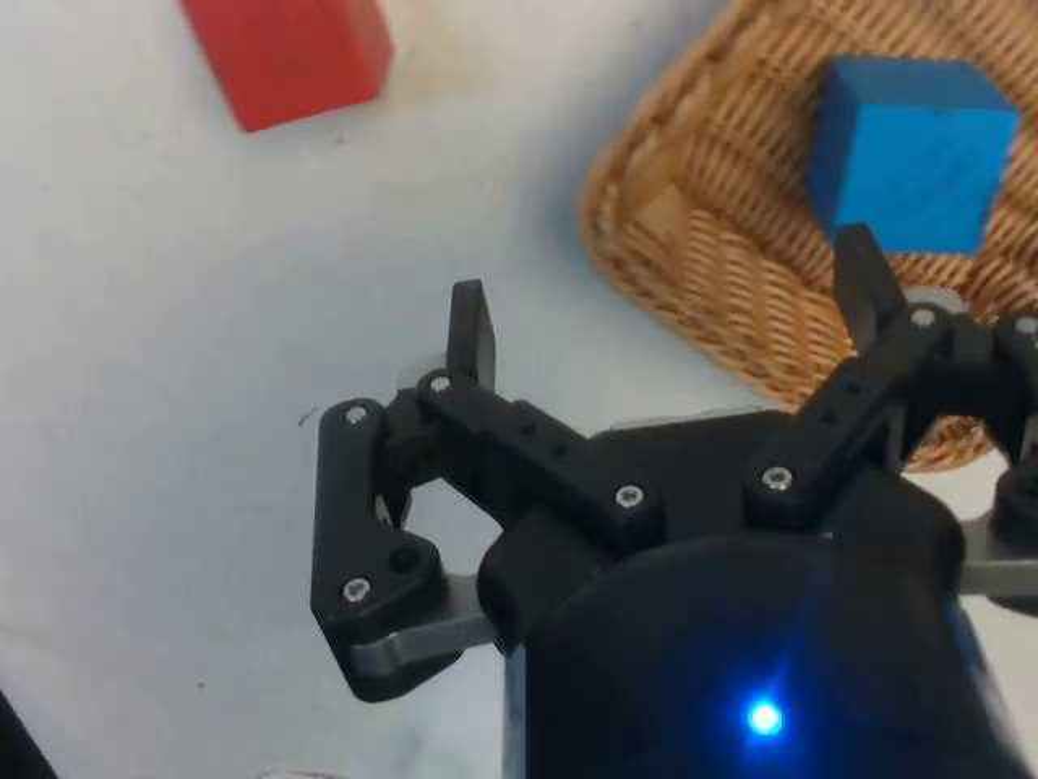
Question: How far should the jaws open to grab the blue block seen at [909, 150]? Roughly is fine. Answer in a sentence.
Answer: The blue block seen at [909, 150] measures 3 in across.

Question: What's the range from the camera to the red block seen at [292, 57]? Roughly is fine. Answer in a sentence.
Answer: From where the picture was taken, the red block seen at [292, 57] is about 12 in away.

